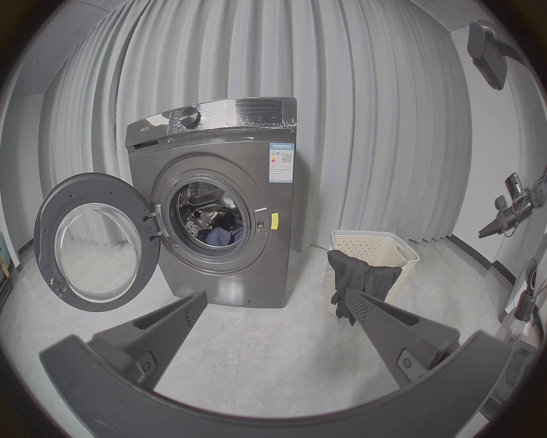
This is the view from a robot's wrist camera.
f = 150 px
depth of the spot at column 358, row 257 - 72.8 cm
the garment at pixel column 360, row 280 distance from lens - 44.1 cm
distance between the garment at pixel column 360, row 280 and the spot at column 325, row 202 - 66.2 cm
